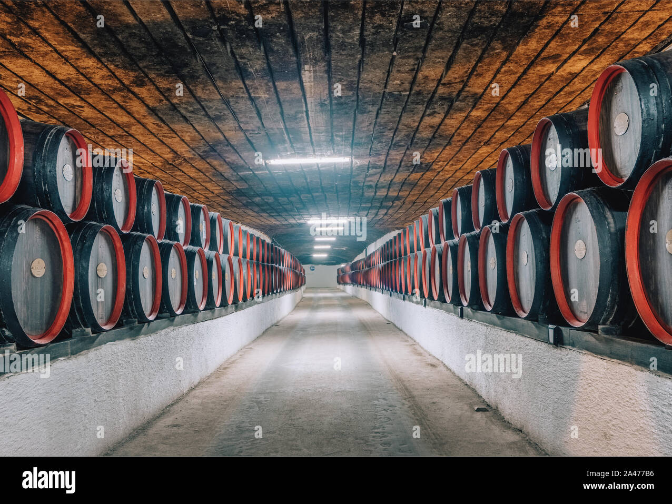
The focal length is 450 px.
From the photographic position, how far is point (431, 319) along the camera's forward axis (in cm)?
699

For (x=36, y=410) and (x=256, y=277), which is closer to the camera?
(x=36, y=410)

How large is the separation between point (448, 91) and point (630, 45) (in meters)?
1.58

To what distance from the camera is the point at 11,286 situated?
7.47 ft

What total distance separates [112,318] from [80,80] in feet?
7.66

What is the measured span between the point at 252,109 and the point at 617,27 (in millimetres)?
3488

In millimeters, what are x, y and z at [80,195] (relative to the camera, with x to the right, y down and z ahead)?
(-1720, -383, 3061)

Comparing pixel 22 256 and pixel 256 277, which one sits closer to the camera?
pixel 22 256

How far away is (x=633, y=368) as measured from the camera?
2.18 metres

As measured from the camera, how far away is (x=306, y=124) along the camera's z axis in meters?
5.62

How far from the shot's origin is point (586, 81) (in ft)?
14.6

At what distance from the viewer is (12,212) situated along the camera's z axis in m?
2.38

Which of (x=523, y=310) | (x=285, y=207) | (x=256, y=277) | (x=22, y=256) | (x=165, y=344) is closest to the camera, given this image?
(x=22, y=256)

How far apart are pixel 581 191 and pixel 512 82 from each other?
90.8 inches

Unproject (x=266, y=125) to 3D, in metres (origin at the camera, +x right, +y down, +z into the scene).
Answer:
(-0.86, -1.56, 5.60)

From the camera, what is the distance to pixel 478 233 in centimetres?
480

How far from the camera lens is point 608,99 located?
2401 millimetres

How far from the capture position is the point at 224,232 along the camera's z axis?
24.4 feet

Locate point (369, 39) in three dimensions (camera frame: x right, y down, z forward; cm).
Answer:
(27, -168, 358)

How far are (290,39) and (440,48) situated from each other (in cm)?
124

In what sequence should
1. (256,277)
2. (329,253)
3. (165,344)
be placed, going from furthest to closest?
1. (329,253)
2. (256,277)
3. (165,344)

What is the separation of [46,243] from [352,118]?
370cm

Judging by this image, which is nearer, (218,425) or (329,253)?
(218,425)
